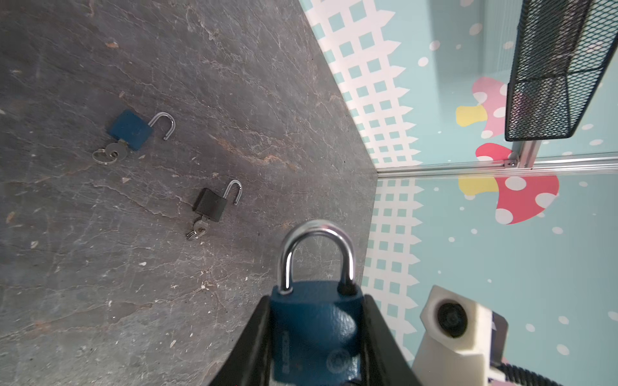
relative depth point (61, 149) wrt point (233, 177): -13 centimeters
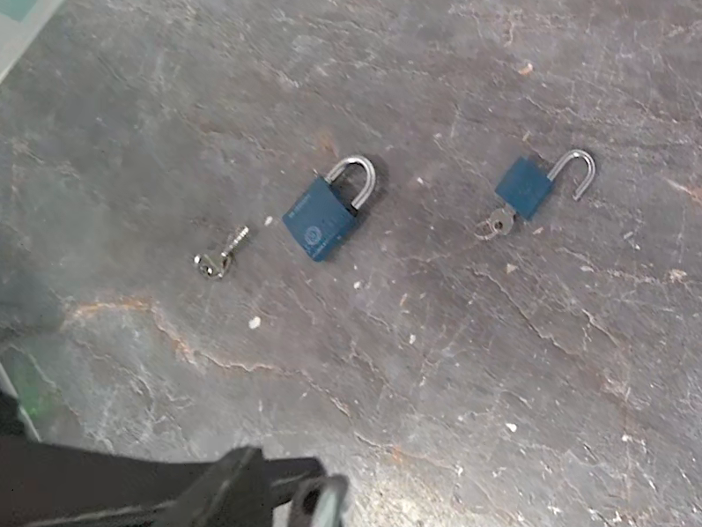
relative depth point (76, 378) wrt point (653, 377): 19 centimeters
